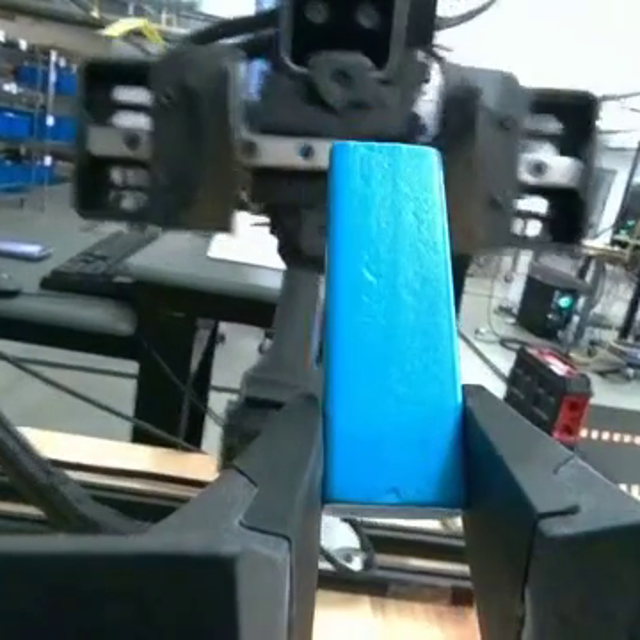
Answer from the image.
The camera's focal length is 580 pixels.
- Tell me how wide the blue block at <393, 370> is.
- 2.4 cm
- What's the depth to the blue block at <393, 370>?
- 10.3 cm
